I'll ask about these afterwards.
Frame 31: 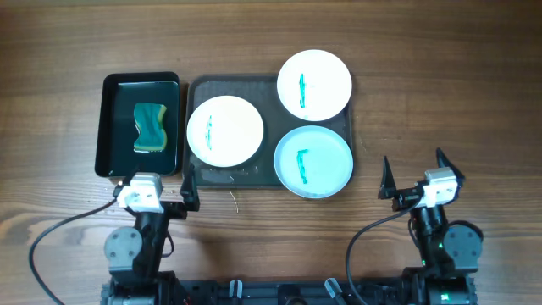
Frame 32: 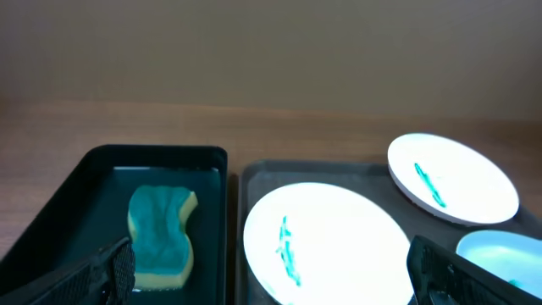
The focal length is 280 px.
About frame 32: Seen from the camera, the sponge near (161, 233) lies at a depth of 272 mm.
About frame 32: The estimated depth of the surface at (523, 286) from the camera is 291 mm.
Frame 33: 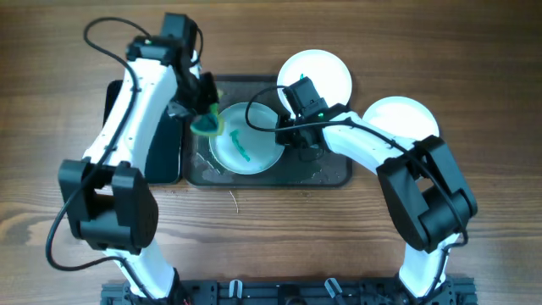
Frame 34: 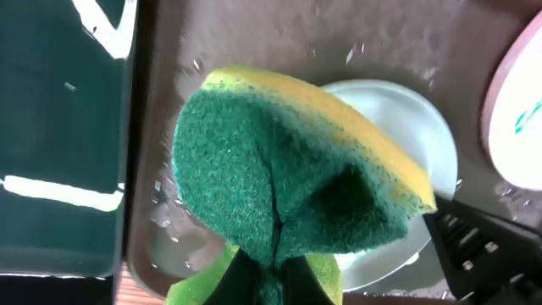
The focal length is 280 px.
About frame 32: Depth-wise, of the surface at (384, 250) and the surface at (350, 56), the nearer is the surface at (384, 250).
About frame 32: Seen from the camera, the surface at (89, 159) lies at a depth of 346 mm.
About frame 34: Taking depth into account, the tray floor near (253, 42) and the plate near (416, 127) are 148 mm apart.
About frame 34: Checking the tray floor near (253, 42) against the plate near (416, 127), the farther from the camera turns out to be the plate.
